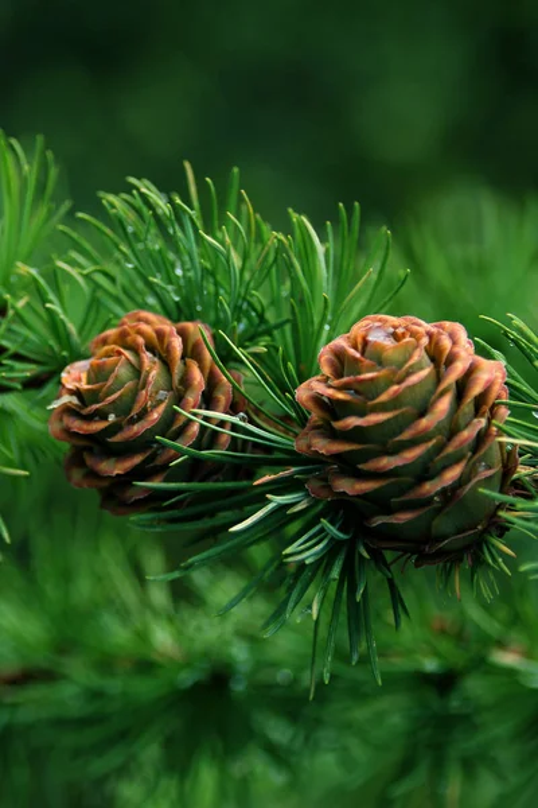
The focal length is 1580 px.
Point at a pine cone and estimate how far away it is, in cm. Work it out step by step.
Pixel: (409, 434)
Opposite edges: (371, 315), (452, 558)
Size in the image = √((452 - 371)² + (558 - 315)²) = 256 px
Real size ≈ 2.8 cm
Distance from the camera = focal length × real size / size in the image = 1580 × 2.8 / 256 = 17.3 cm
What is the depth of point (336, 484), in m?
0.175
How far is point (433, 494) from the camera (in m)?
0.172
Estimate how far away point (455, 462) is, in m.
0.172
